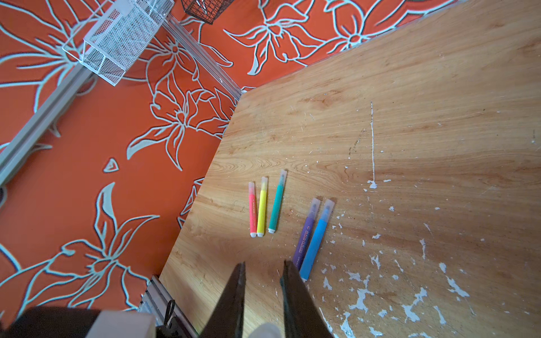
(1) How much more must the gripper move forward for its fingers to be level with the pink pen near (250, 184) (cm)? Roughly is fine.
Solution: 36cm
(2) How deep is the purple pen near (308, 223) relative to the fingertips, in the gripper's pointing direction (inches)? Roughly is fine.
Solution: 8in
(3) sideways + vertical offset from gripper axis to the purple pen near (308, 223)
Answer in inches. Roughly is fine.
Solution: Right 3in, down 6in
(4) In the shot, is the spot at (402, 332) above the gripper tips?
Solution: No
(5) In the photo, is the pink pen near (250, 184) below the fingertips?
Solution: No
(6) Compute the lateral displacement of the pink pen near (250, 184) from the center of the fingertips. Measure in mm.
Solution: Left 30mm
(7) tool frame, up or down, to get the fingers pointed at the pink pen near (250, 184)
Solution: Down
